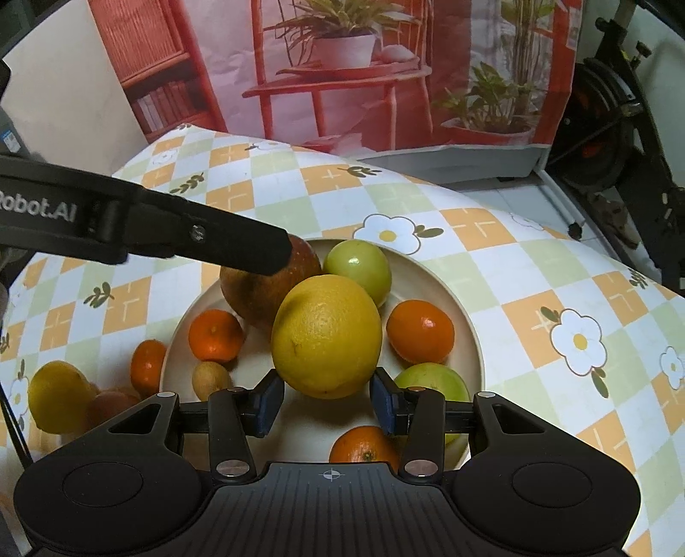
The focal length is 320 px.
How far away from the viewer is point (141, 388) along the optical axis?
0.605ft

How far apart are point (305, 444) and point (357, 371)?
0.254ft

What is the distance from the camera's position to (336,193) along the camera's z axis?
0.993ft

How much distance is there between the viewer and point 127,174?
0.410m

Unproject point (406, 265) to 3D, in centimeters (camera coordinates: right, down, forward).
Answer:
(5.3, -2.3, 21.1)

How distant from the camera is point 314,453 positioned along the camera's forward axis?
0.171 m

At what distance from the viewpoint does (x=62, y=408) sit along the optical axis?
0.163 m

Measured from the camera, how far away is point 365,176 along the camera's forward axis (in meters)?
0.319

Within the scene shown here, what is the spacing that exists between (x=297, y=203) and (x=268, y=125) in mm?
544

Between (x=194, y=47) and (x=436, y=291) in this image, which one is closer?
(x=436, y=291)

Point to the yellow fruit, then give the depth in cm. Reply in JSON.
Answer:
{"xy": [325, 333], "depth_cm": 12.2}

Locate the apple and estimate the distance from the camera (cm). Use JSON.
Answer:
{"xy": [252, 300], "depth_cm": 17.9}

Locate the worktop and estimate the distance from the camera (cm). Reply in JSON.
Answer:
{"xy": [534, 274], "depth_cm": 22.4}

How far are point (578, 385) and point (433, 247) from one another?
0.160 meters

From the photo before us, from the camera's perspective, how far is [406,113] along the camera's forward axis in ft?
2.362

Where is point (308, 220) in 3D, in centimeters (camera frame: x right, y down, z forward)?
(-1.8, -7.2, 28.5)

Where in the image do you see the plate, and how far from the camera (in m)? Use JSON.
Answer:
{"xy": [419, 274], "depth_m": 0.206}

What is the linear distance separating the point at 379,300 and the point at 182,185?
0.992ft

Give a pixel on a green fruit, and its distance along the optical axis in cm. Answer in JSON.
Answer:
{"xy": [357, 265], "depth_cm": 18.9}

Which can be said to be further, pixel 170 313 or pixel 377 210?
pixel 377 210

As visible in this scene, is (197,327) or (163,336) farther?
(163,336)

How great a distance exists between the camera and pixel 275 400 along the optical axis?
0.386 feet

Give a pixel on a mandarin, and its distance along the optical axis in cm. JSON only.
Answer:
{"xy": [419, 329], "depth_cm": 17.4}
